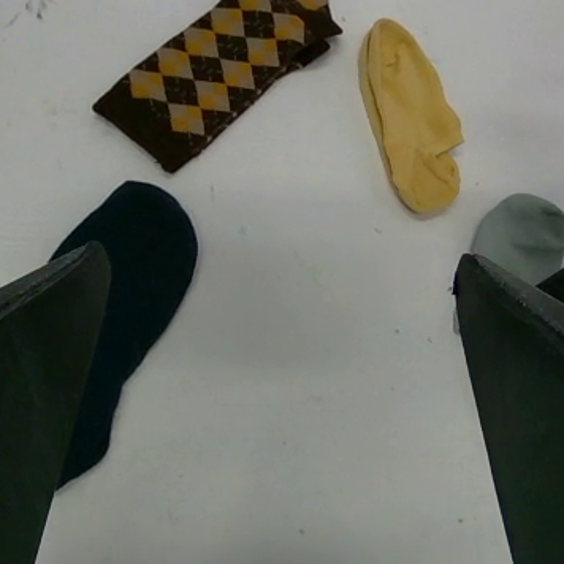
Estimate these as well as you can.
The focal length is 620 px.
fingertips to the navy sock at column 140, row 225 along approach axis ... 15.2 cm
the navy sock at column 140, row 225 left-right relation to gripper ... Left
